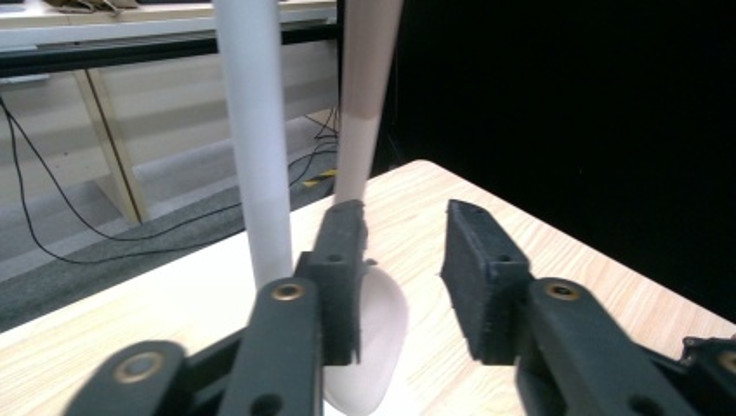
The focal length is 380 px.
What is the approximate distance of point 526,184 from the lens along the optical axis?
3.708ft

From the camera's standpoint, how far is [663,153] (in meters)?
0.854

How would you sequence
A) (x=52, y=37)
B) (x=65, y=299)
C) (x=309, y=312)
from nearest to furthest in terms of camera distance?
1. (x=309, y=312)
2. (x=52, y=37)
3. (x=65, y=299)

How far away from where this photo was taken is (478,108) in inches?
45.78

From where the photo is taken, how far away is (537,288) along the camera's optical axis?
0.071 m

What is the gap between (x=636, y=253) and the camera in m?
0.977

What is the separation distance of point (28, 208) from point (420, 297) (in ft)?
5.453

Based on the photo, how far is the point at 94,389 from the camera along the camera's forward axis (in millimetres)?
51

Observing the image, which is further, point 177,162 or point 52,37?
point 177,162

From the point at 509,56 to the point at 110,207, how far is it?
60.03 inches

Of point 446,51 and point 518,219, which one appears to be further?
point 446,51

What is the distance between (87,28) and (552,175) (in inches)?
53.54

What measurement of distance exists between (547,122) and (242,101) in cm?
105.8

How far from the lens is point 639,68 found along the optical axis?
82.3 cm

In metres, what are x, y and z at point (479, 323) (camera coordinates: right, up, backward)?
(0.024, -0.025, -0.081)

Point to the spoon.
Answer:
[377,319]

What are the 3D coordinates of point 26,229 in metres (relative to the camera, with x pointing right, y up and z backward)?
(-1.215, -0.076, -1.330)

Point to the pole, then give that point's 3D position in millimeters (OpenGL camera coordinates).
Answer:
[254, 146], at (-39, 21, -129)

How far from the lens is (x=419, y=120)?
4.483ft
